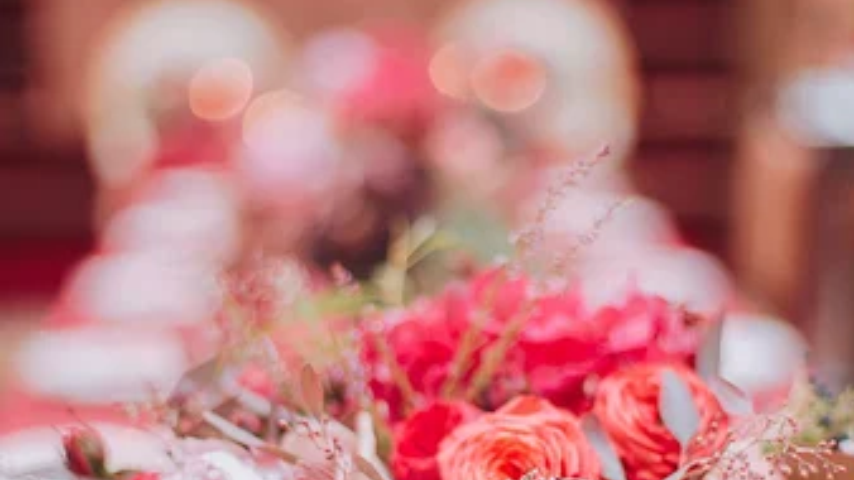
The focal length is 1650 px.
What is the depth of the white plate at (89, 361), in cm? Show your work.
Opposite edges: (14, 365), (186, 365)
Actual size ≈ 27.4 cm
Size in pixels = 186 - 14 = 172 px
Depth = focal length * actual size / size in pixels = 1650 * 27.4 / 172 = 262.8 cm
